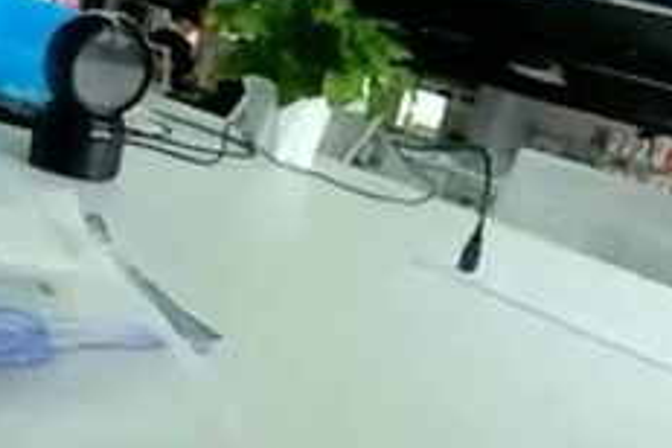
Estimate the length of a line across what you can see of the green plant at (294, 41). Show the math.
Actual span: about 31.4 cm
Edge pixels: (223, 32), (408, 56)
Span in pixels = sqrt((408 - 223)^2 + (56 - 32)^2) = 187 px
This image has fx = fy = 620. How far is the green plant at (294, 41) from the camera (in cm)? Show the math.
Depth = focal length * actual span / span in pixels = 620 * 31.4 / 187 = 104.1 cm
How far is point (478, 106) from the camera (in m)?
5.21
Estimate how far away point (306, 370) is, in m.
0.26
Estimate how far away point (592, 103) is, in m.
4.99
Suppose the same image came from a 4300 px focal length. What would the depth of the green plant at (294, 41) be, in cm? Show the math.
Depth = focal length * actual span / span in pixels = 4300 * 31.4 / 187 = 722.0 cm
